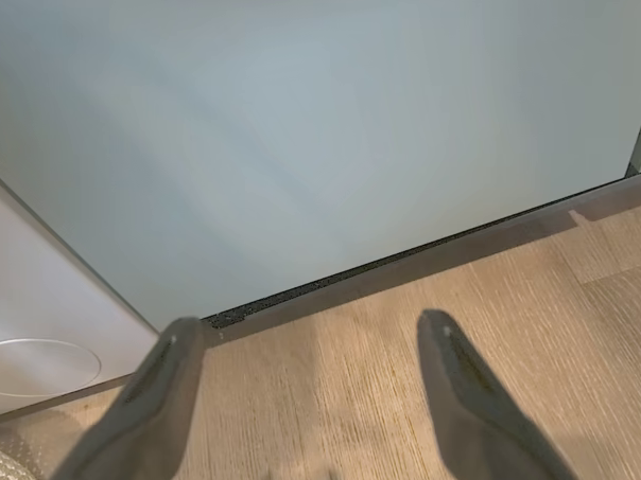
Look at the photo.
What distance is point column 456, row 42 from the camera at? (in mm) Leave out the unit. 296
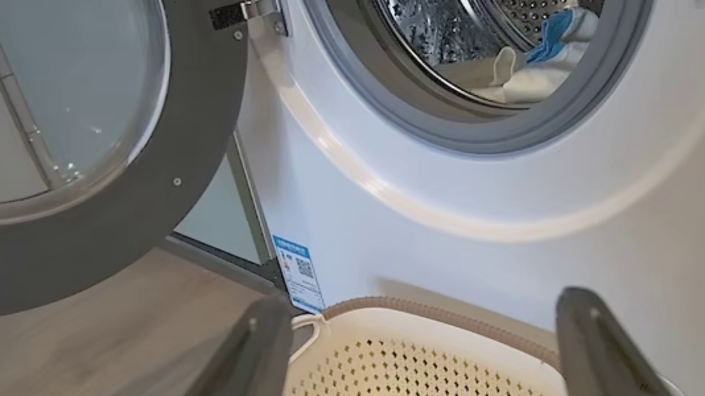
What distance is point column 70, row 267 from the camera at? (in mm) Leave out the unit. 602
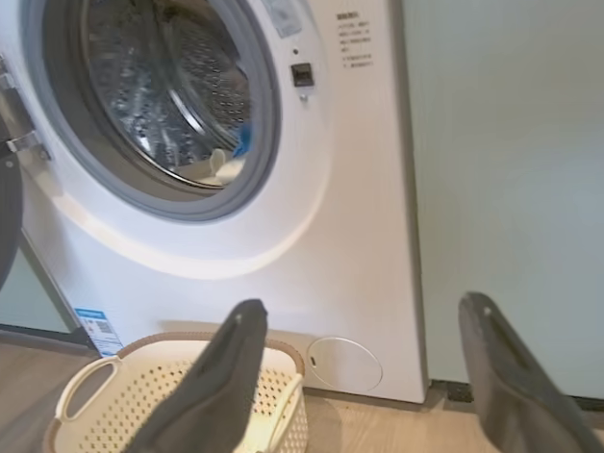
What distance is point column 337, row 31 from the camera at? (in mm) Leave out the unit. 430
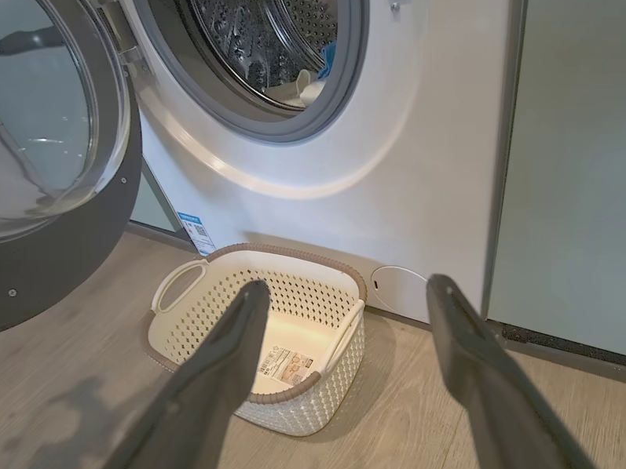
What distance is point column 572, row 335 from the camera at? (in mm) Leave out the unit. 443
